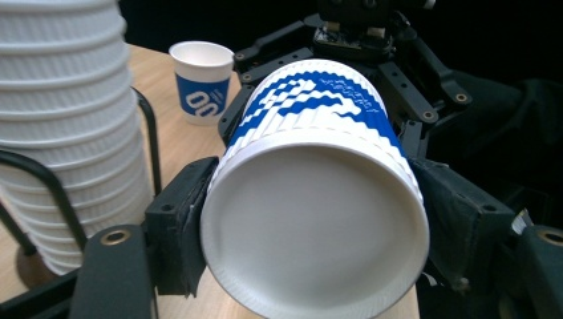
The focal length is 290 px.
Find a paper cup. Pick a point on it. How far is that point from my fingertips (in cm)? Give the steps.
Where the fingertips would meet: pixel (306, 178), depth ≈ 11.4 cm
Paper cup: pixel (315, 223), depth ≈ 7.1 cm
Forward = object depth - fingertip depth = 7.1 - 11.4 = -4.3 cm
Right of the fingertips ≈ -0.1 cm
Down from the fingertips ≈ 0.8 cm
Distance = √(forward² + right² + down²) = √((-4.3)² + (-0.1)² + 0.8²) = 4.4 cm
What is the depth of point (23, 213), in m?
0.17
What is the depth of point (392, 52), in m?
0.17
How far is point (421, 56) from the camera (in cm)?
16.1
